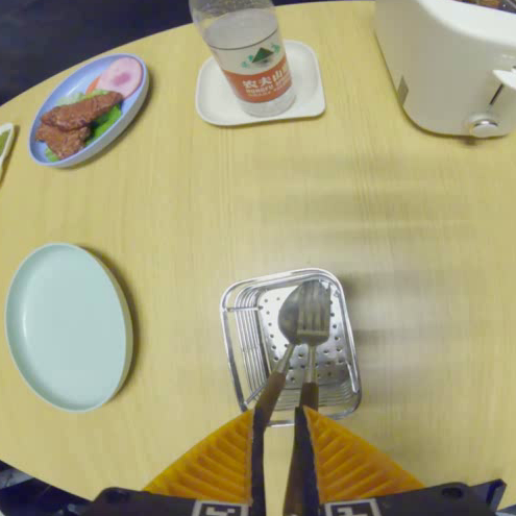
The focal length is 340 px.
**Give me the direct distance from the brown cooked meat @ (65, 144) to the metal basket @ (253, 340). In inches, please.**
Approx. 14.1 inches.

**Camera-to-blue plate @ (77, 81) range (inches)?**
Approx. 14.7 inches.

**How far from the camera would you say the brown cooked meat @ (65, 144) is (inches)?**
Approx. 13.2 inches.

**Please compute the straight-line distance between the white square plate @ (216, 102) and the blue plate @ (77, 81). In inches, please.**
Approx. 11.0 inches.

